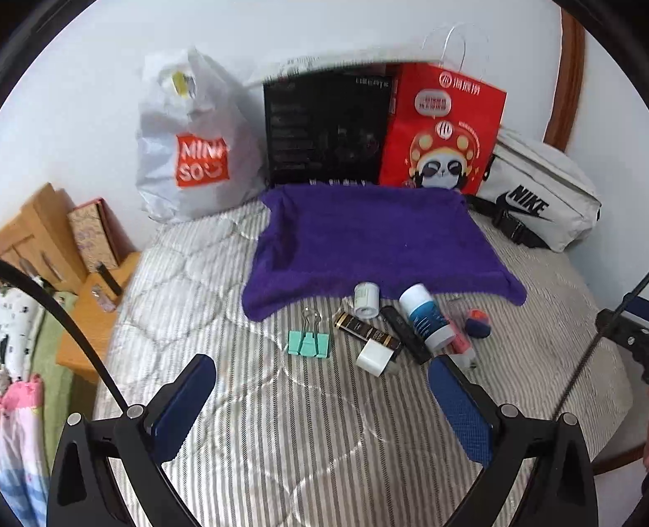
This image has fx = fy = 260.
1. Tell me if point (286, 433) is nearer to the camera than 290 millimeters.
Yes.
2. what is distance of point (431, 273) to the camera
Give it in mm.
Approximately 298 millimeters.
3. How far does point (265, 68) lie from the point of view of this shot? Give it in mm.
322 millimeters from the camera.
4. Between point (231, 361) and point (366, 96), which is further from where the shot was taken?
That's point (366, 96).
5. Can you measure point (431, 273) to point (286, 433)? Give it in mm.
Roughly 246 millimeters.
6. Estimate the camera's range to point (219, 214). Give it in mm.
Point (219, 214) sits about 432 millimeters away.
